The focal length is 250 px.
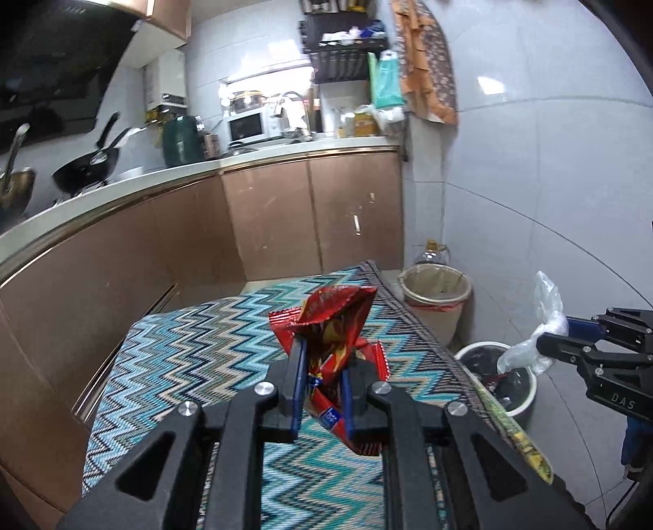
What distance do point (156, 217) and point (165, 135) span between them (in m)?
0.755

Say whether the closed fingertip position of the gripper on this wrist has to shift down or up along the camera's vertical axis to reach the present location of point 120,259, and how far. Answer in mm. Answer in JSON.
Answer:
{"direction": "up", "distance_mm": 76}

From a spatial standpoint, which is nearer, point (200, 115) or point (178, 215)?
point (178, 215)

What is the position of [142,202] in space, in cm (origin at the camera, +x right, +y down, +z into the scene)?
(-55.1, -21.9, 59.6)

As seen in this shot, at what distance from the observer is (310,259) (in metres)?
1.368

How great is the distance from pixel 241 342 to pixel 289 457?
22.9 centimetres

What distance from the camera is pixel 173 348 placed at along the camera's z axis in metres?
0.400

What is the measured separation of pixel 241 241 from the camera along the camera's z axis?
1326 millimetres

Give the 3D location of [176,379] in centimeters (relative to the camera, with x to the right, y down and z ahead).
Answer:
(-24.1, 17.2, 33.2)

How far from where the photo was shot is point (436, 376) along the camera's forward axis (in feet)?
0.969

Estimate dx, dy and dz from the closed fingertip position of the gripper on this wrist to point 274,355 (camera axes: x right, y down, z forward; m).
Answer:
(-0.077, 0.093, 0.244)

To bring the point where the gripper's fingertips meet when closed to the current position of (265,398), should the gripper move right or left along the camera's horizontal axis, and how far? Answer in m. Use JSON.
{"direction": "left", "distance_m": 0.019}

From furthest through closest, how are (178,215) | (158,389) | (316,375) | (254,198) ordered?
(254,198), (178,215), (158,389), (316,375)

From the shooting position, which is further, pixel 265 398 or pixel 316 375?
pixel 316 375

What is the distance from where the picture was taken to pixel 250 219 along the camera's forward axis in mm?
1268

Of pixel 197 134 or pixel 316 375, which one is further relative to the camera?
pixel 197 134

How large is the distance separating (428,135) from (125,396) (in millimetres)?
1253

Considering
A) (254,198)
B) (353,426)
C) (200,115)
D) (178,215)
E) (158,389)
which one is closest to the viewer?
(353,426)

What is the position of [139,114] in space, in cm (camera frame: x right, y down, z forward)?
(-115.6, -100.5, 100.6)

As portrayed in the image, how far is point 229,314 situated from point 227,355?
0.398ft

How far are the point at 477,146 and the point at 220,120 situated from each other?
1.670 meters

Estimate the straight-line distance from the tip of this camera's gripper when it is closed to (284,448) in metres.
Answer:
0.200

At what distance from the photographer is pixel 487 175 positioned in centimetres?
61.6

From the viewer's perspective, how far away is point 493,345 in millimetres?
553

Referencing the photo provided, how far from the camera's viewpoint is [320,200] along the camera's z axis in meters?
1.212

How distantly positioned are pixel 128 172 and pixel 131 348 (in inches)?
38.66

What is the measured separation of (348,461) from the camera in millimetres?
213
